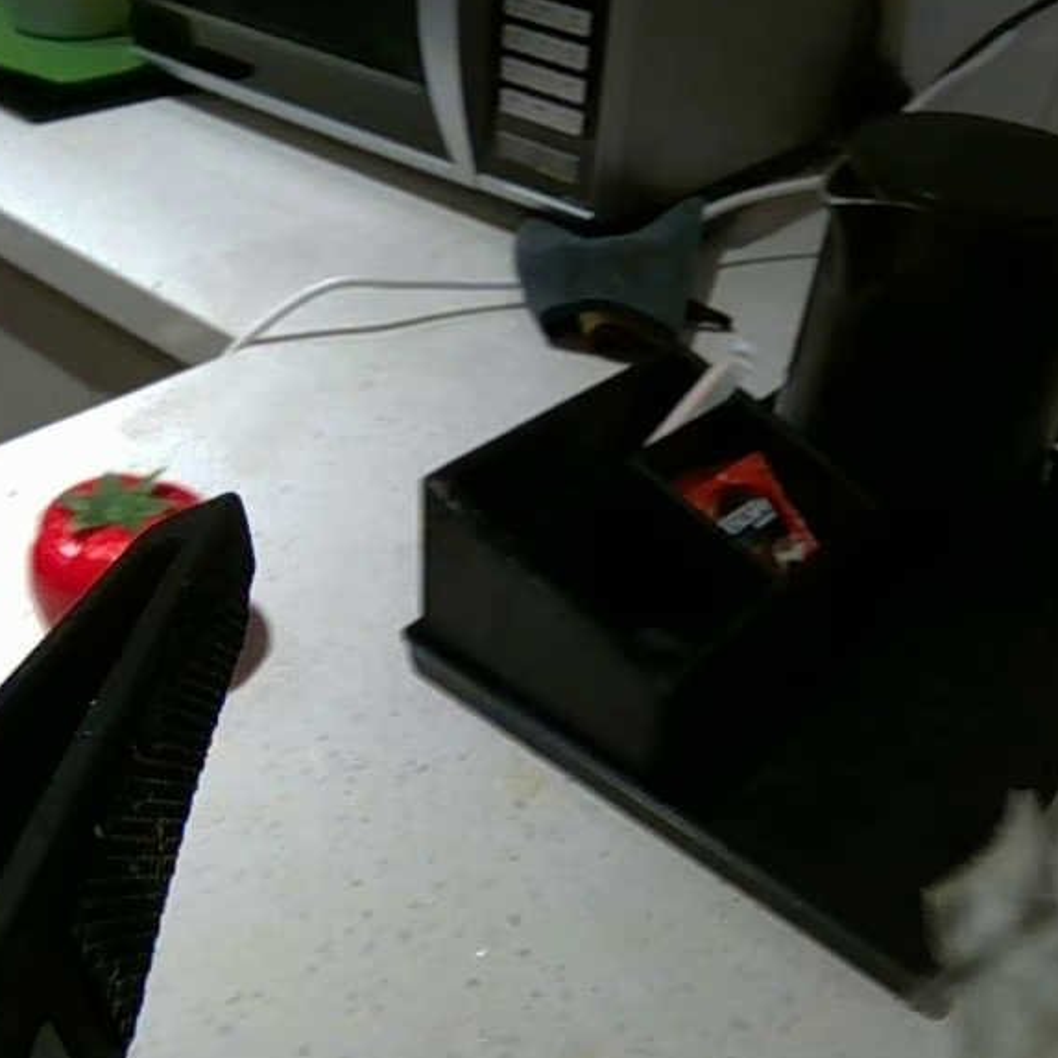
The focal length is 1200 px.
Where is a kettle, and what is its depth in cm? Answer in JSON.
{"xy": [992, 211], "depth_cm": 44.0}
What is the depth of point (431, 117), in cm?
77.9
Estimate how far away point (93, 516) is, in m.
0.45
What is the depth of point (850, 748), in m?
0.47
